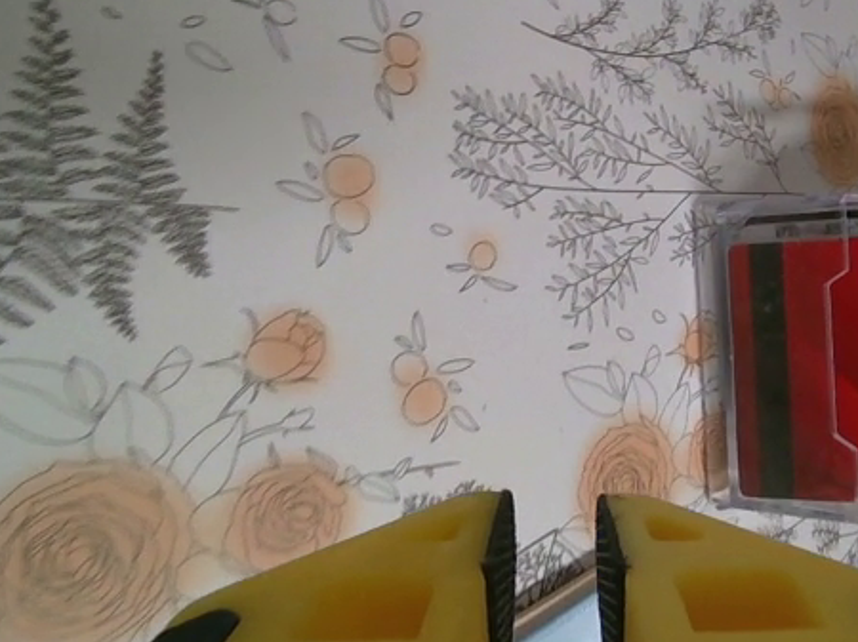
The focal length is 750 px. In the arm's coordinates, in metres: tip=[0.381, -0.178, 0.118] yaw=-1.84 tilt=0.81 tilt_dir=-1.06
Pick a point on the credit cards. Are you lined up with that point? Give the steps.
Credit cards: pixel (824, 370)
Spot straight below the gripper: (299, 431)
Gap right in the image: about 0.153 m
Gap up in the image: about 0.008 m
Image right, in the arm's axes = (cos(yaw), sin(yaw)) = (cos(-1.84), sin(-1.84)) = (-0.266, -0.964)
Image up, in the arm's axes = (-sin(yaw), cos(yaw)) = (0.964, -0.266)
Move = gap right * image right + gap up * image up = 0.153 * (-0.266, -0.964) + 0.008 * (0.964, -0.266) = (-0.033, -0.150) m
Goal = tip + move = (0.381, -0.178) + (-0.033, -0.150) = (0.348, -0.328) m
Distance to move = sqrt((-0.033)^2 + (-0.150)^2) = 0.154 m
Lined up (within 0.02 m)? 0.154 >= 0.02, so no
